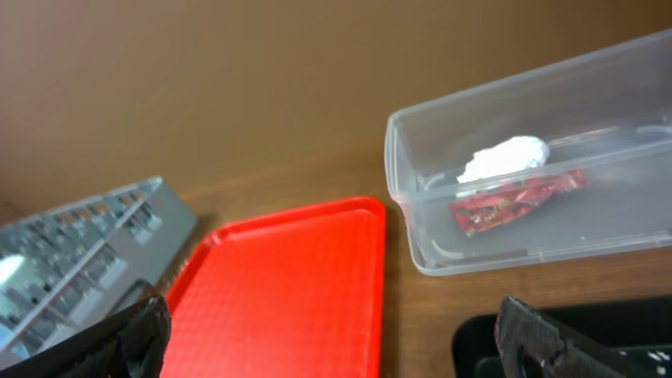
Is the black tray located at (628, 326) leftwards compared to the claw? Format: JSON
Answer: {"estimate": false}
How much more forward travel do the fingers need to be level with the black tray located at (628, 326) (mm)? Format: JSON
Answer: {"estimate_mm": 94}
